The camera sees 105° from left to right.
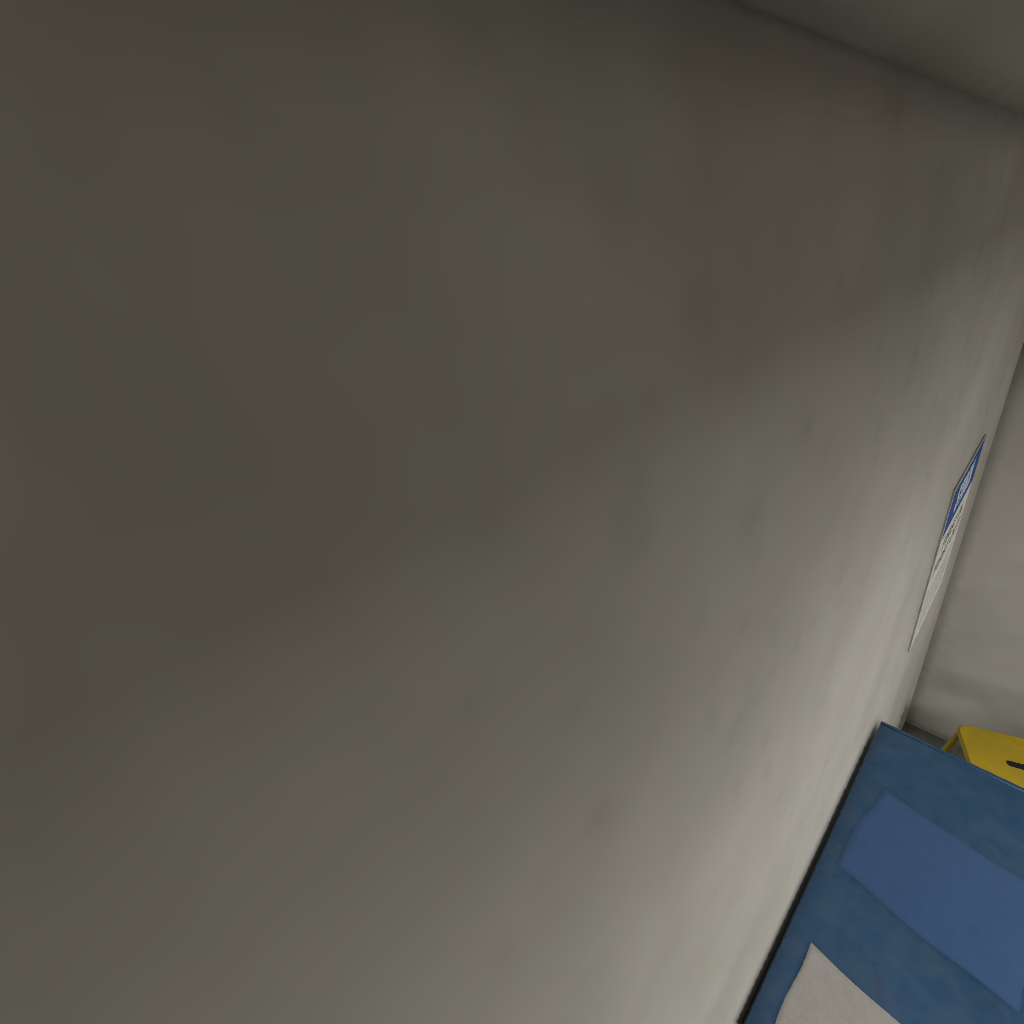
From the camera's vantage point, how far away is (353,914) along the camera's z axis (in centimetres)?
12.8

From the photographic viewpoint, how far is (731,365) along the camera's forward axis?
0.20 m

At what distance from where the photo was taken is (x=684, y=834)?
31.3cm

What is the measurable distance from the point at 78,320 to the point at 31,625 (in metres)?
0.05

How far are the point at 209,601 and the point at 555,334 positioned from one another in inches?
4.65

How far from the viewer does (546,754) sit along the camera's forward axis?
0.571ft

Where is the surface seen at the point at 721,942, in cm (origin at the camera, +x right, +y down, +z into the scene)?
(26.5, 54.4, 49.3)

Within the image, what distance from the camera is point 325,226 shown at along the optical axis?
0.272 ft

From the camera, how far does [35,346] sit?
6.3cm

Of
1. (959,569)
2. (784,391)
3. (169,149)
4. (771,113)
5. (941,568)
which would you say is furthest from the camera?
(959,569)

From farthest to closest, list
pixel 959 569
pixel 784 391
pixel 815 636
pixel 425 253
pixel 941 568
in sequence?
1. pixel 959 569
2. pixel 941 568
3. pixel 815 636
4. pixel 784 391
5. pixel 425 253

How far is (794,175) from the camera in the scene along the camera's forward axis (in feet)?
0.64

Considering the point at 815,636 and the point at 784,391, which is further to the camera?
the point at 815,636

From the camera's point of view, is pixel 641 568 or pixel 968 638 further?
pixel 968 638

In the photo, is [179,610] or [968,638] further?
[968,638]

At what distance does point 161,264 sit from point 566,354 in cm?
10.2

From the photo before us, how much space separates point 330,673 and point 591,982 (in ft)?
1.09

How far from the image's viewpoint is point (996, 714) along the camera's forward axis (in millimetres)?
1890

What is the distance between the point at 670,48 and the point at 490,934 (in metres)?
0.35

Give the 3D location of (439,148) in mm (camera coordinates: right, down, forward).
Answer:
(-17, -87, 93)

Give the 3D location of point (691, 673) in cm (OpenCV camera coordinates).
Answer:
(11.6, 10.4, 25.2)

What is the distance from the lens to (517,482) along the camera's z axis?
130 mm
